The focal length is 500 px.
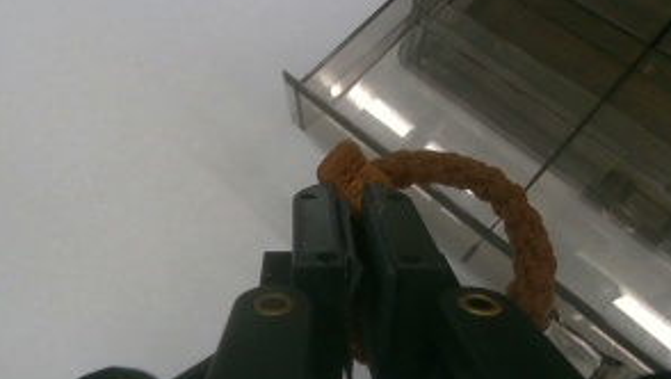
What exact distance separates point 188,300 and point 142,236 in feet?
0.11

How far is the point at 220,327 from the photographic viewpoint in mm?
182

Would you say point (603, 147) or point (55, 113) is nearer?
point (603, 147)

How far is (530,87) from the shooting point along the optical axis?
192 mm

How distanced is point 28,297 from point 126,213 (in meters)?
0.05

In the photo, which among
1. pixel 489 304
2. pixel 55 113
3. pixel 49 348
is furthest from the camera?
pixel 55 113

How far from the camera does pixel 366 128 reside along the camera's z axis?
8.72 inches

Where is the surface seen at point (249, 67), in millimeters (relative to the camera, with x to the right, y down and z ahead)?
(-41, -58, 235)

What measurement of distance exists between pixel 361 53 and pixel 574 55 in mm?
70

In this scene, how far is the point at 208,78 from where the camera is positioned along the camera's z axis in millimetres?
231

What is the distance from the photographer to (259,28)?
24.5cm

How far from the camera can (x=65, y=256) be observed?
191 mm

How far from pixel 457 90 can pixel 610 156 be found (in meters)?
0.07

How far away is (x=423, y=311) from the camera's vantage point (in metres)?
0.08

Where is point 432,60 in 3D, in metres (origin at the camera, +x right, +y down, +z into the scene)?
(0.041, -0.056, 0.220)

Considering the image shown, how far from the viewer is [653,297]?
7.58 inches

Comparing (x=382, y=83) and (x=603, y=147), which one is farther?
(x=382, y=83)
